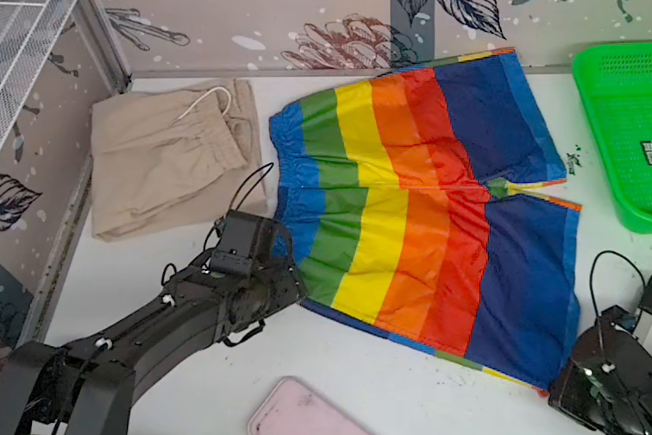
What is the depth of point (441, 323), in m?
0.899
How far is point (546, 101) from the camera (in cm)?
121.2
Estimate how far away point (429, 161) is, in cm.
106.2
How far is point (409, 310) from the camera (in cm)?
90.0
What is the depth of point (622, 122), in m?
1.168
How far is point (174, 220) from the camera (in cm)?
100.4
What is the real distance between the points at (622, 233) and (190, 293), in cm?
69.6
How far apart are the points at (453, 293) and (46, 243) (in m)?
0.675
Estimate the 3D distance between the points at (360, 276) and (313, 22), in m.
0.520
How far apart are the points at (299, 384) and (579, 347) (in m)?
0.378
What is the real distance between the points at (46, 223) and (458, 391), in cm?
71.8
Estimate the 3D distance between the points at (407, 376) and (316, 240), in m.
0.244
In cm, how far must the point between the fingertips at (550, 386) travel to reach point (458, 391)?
12.4
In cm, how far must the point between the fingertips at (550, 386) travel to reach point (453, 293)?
18.2
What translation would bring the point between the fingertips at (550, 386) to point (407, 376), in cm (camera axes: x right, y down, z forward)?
-19.1, -0.4, 2.3
